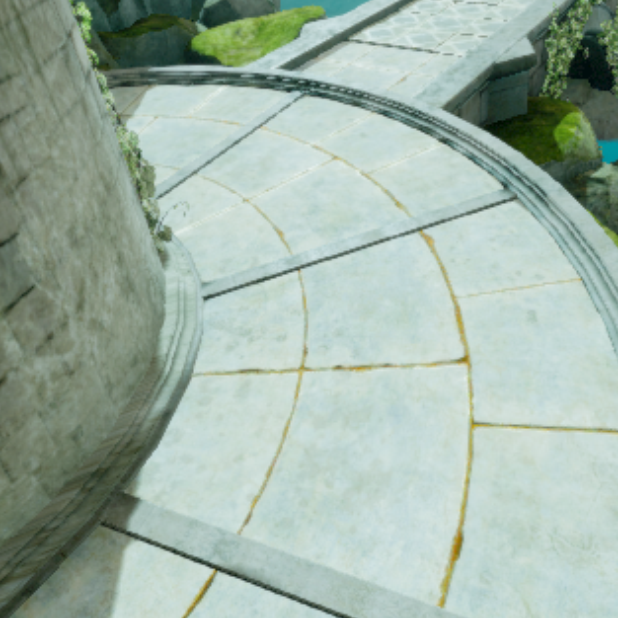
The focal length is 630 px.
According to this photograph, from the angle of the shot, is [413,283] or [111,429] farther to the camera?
[413,283]

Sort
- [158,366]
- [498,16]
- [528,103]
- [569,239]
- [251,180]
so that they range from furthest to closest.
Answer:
[498,16], [528,103], [251,180], [569,239], [158,366]

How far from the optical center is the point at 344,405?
5.37 m

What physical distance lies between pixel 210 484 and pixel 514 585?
224 cm

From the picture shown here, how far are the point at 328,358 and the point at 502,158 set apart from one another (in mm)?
3616

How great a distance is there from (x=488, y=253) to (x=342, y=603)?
11.9 feet

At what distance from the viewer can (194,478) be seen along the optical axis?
5.14m

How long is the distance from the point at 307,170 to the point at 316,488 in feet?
15.1

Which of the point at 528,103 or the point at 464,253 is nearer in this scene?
the point at 464,253

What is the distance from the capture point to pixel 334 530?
463 centimetres

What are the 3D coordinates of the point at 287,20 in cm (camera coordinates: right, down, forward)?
(-49, -654, 1357)

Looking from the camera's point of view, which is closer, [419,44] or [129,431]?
[129,431]

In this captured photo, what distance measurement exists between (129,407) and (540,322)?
357cm

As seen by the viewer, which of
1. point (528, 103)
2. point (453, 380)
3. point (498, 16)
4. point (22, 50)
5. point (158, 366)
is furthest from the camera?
point (498, 16)

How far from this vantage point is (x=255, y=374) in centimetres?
580

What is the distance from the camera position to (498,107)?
34.4ft

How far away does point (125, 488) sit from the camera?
5.17 metres

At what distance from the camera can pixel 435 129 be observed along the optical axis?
27.8ft

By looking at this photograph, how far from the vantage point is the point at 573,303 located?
5.73m

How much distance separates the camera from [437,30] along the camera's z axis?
11855 mm

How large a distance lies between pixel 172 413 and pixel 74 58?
2910 millimetres

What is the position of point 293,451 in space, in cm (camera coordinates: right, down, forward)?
(-8, 104, 515)

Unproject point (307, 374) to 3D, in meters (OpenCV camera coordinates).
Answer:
(0.02, 0.52, 5.69)
